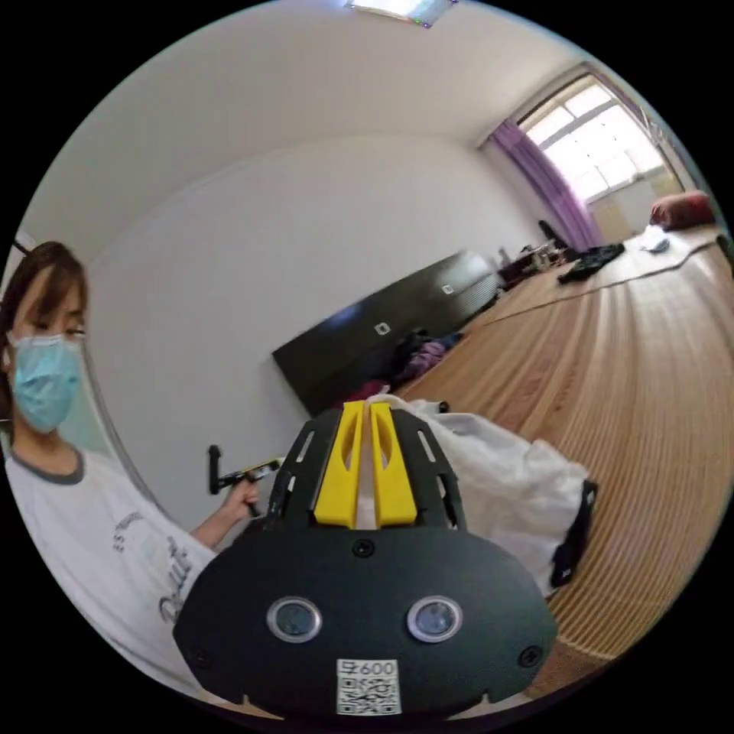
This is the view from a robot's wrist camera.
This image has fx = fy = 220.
<question>What's the spatial distance between the spot at pixel 497,241 and the spot at pixel 467,322?
(A) 15 ft
(B) 7 ft
(C) 4 ft
(D) 2 ft</question>
<answer>(B) 7 ft</answer>
<question>The spot at pixel 298,303 or the spot at pixel 498,216, farther from camera?
(A) the spot at pixel 298,303
(B) the spot at pixel 498,216</question>
<answer>(B) the spot at pixel 498,216</answer>
<question>What's the camera's distance to the spot at pixel 370,261?
(A) 5 ft
(B) 8 ft</question>
<answer>(B) 8 ft</answer>
<question>Which has the larger depth value, the spot at pixel 558,358 or the spot at pixel 467,322?
(A) the spot at pixel 558,358
(B) the spot at pixel 467,322</question>
<answer>(B) the spot at pixel 467,322</answer>
